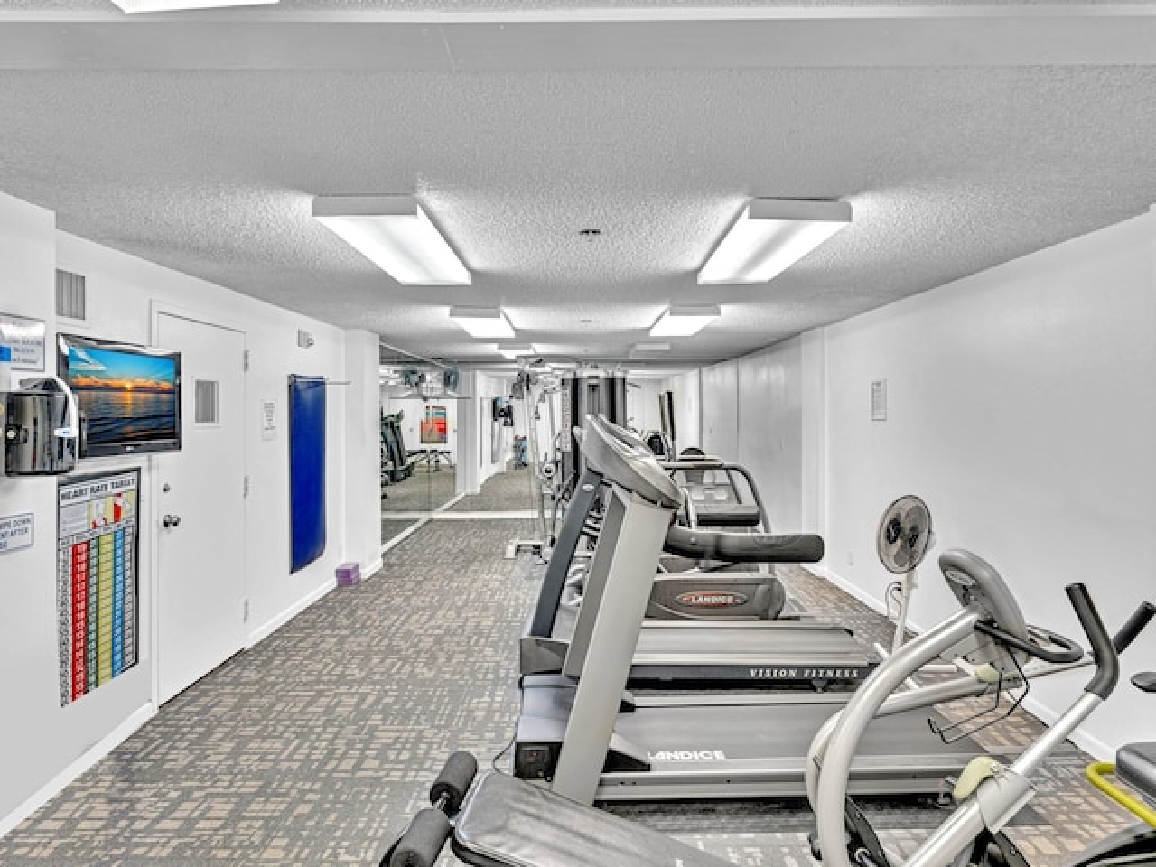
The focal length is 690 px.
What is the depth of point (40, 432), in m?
2.547
